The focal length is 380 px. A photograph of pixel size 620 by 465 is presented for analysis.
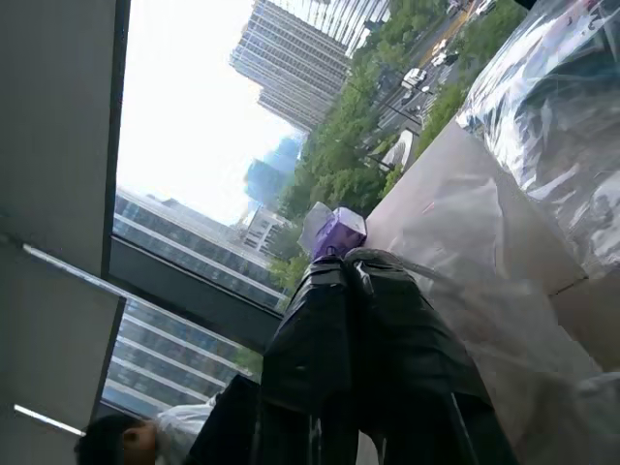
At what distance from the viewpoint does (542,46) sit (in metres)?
0.28

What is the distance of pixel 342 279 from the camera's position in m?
0.08

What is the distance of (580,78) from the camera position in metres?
0.25

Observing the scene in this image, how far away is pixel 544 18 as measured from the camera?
28.9cm

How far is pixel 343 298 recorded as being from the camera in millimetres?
71

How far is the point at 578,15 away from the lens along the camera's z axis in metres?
0.25

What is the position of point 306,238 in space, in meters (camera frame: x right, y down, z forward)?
(0.002, 0.010, 0.808)

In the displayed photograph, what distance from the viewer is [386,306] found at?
0.218ft

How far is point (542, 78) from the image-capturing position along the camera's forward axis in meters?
0.27

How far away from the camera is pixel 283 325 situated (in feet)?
0.22
